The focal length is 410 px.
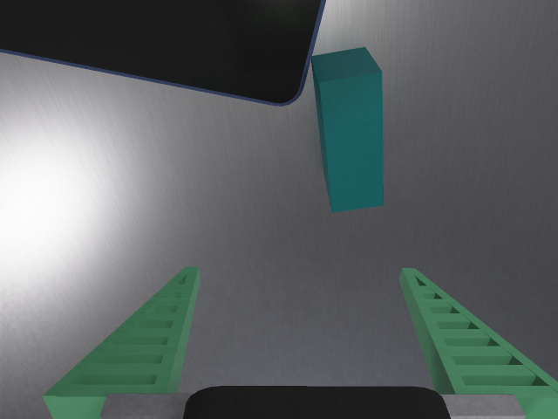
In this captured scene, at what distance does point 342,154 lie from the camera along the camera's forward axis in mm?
156

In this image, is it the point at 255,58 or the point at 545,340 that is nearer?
the point at 255,58

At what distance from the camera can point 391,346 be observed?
280 millimetres

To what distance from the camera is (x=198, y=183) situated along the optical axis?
198 mm

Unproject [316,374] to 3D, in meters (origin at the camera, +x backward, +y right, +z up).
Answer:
(-0.297, 0.027, -0.118)

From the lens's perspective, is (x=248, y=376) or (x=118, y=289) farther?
(x=248, y=376)

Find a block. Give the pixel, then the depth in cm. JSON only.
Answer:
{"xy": [350, 127], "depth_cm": 14.9}

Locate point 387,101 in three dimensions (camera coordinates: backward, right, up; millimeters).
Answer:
(-176, 46, 46)

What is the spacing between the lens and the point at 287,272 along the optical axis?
0.235m

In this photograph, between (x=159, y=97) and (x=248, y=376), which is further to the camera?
(x=248, y=376)

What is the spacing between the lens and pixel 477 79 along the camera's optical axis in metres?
0.171

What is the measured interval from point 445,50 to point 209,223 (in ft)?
0.434

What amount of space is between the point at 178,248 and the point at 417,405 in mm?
165

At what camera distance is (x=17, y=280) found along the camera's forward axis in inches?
9.18

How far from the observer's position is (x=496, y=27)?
159mm

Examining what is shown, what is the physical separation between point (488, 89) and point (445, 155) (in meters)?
0.033

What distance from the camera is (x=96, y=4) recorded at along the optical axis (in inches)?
5.63

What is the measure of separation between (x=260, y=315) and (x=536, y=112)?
0.594 feet
